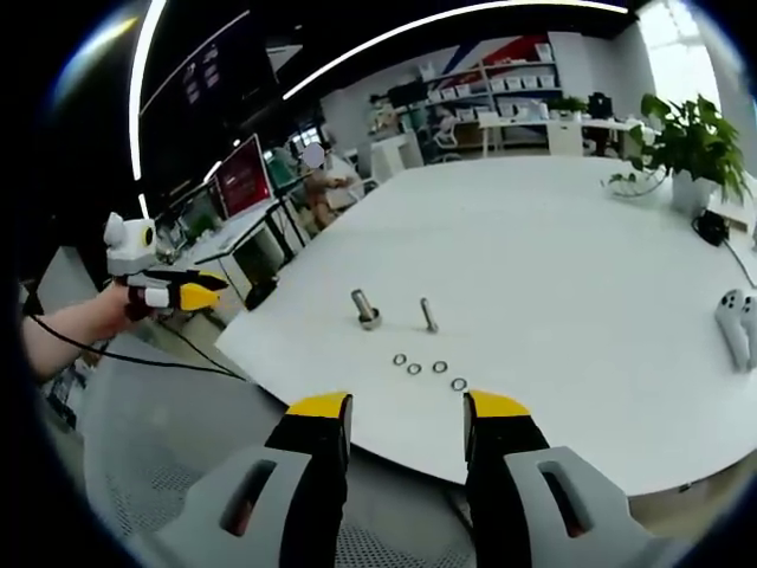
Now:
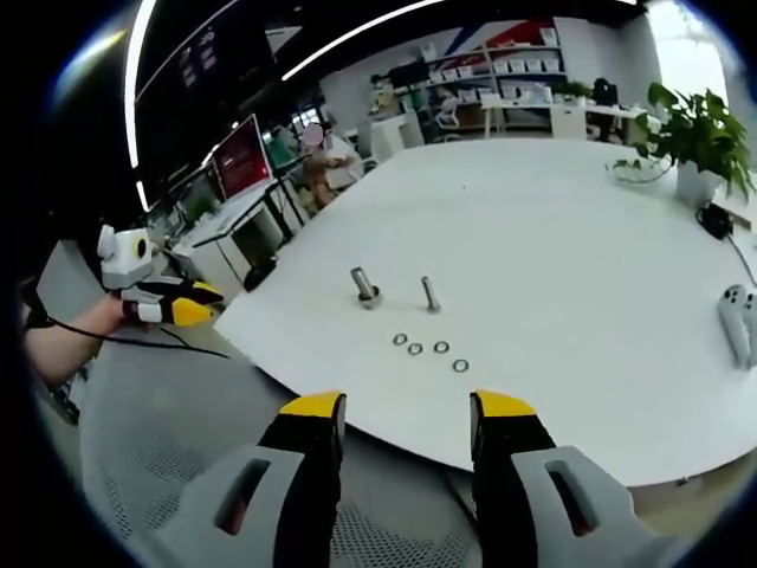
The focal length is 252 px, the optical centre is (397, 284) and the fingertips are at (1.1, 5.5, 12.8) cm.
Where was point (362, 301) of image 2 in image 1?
[362, 322]
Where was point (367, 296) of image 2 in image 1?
[367, 318]
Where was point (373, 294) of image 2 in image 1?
[373, 315]
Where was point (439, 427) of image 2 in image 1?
[439, 444]
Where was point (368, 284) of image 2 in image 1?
[368, 306]
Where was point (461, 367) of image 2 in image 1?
[459, 385]
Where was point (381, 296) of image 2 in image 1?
[381, 318]
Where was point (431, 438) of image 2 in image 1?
[432, 455]
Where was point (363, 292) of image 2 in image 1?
[363, 314]
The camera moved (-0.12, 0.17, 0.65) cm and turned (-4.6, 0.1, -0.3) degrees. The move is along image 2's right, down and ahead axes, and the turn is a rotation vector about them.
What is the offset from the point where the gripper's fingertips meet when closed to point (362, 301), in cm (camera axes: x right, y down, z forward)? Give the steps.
Same point in image 1: (362, 322)
Lens distortion: small
With the camera's turn undone = (362, 322) rotated by (4.6, -0.1, 0.3) degrees = (362, 301)
Shift in x = 362 − 362 = 0 px, too small to triangulate
Depth ≈ 38.4 cm
Right of the camera = (x − centre x) × depth ÷ focal length = (362 − 397) × 38.4 ÷ 252 = -5.3 cm
Down from the camera = (y − centre y) × depth ÷ focal length = (301 − 284) × 38.4 ÷ 252 = 2.6 cm
Offset = (right, down, depth) − fingertips = (-5.3, 2.6, 38.4) − (1.1, 5.5, 12.8) = (-6.4, -2.9, 25.6) cm
Between the fingers? no
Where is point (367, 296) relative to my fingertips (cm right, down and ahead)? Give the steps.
Same point in image 1: (367, 318)
Lens distortion: small
With the camera's turn undone = (367, 318) rotated by (4.6, -0.1, 0.3) degrees = (367, 297)
Shift in y = 297 − 296 = 1 px, too small to triangulate
Depth ≈ 38.2 cm
Right of the camera = (x − centre x) × depth ÷ focal length = (367 − 397) × 38.2 ÷ 252 = -4.5 cm
Down from the camera = (y − centre y) × depth ÷ focal length = (296 − 284) × 38.2 ÷ 252 = 1.8 cm
Offset = (right, down, depth) − fingertips = (-4.5, 1.8, 38.2) − (1.1, 5.5, 12.8) = (-5.6, -3.7, 25.4) cm
Between the fingers? no
